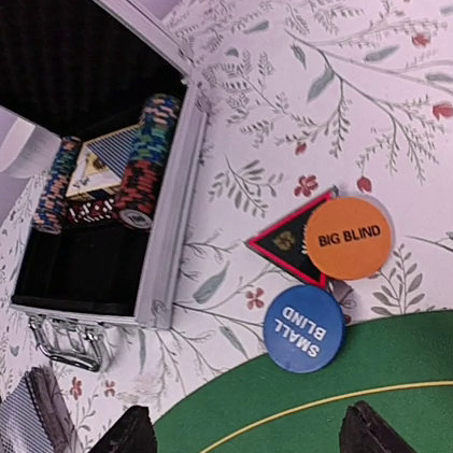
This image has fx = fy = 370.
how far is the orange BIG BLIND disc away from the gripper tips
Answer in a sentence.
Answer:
The orange BIG BLIND disc lies roughly 12.9 centimetres from the fingertips.
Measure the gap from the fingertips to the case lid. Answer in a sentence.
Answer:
The distance from the fingertips to the case lid is 33.5 centimetres.
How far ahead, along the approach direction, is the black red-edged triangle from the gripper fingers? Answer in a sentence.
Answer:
Moving straight along its axis, the tool tip reaches the level of the black red-edged triangle after 13.1 centimetres.
